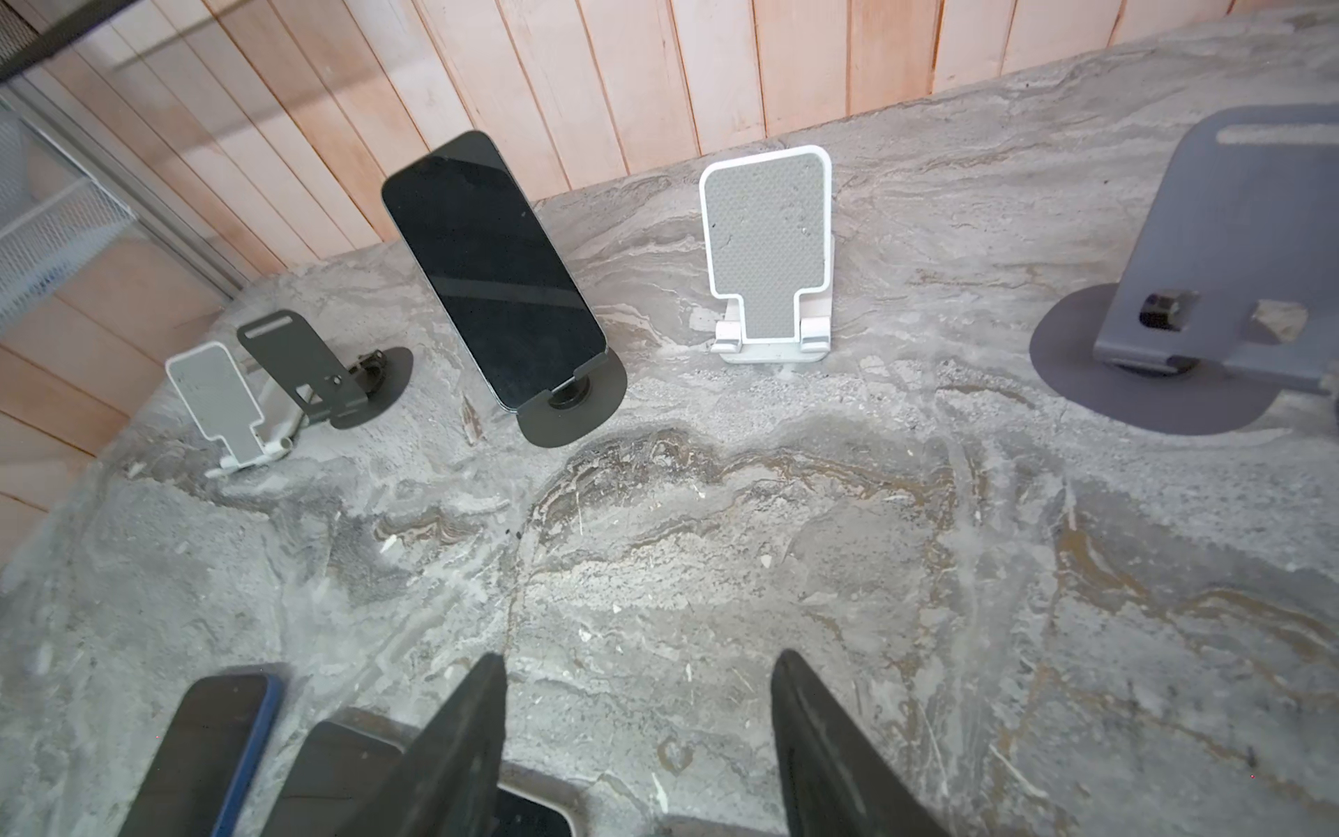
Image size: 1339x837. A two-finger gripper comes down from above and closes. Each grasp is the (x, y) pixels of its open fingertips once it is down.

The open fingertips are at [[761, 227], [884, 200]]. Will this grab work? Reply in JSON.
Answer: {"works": false, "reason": "finger_hits_object"}

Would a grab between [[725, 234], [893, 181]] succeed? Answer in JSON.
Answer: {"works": false, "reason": "slips"}

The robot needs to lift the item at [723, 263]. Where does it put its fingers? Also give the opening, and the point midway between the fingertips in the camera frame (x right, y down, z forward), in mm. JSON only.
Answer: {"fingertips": [[687, 243], [849, 196]], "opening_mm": 86, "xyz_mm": [69, -96, 252]}

